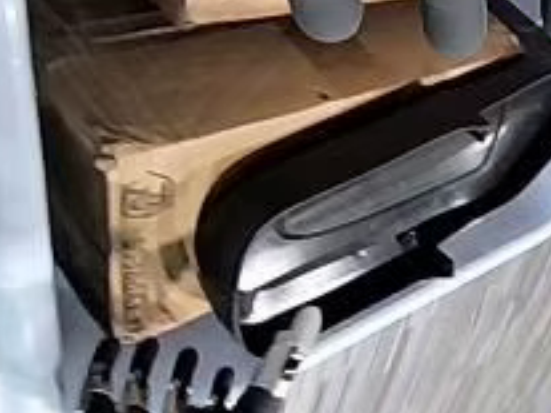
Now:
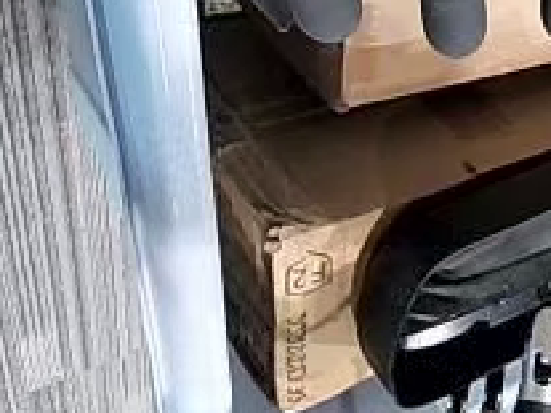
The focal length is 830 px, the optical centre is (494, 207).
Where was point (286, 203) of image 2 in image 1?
[123, 121]
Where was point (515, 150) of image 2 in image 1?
[369, 84]
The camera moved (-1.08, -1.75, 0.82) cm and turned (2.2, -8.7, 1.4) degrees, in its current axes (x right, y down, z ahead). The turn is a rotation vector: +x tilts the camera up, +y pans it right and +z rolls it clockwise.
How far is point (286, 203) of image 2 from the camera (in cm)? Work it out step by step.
Same point in image 1: (123, 121)
Lens distortion: small
Corrected for the turn = (123, 121) rotated by (-2.2, 8.7, -1.4) degrees = (265, 164)
Disparity in y = 164 − 203 = -39 px
Pixels from centre = 164 − 207 = -43 px
Depth = (focal length × move down − pixels from centre × move ahead) ÷ disparity = (830 × (-1.75) − (-43) × 0.82) ÷ (-39) = (-1452.5 − (-35.26)) ÷ (-39) = -1417.24 ÷ (-39) = 36.3 cm
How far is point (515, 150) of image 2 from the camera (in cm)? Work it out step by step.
Same point in image 1: (369, 84)
Lens distortion: small
Corrected for the turn = (369, 84) rotated by (-2.2, 8.7, -1.4) degrees = (494, 119)
Disparity in y = 119 − 150 = -31 px
Pixels from centre = 119 − 207 = -88 px
Depth = (focal length × move down − pixels from centre × move ahead) ÷ disparity = (830 × (-1.75) − (-88) × 0.82) ÷ (-31) = (-1452.5 − (-72.16)) ÷ (-31) = -1380.34 ÷ (-31) = 44.5 cm
